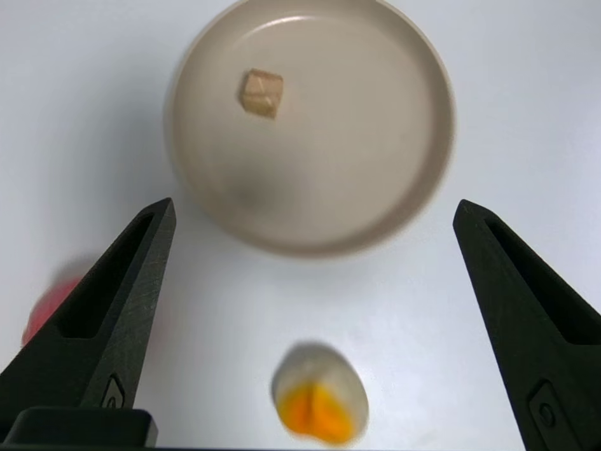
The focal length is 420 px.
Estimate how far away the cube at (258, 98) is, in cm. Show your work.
True size ~ 3.4 cm
Edge pixels: (255, 114), (266, 71)
Size in the image = sqrt((266 - 255)**2 + (114 - 71)**2) = 44 px
Depth = focal length * true size / size in the image = 420 * 3.4 / 44 = 32.5 cm
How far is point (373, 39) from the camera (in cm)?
34.5
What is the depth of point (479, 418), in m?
0.322
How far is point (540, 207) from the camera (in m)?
0.343
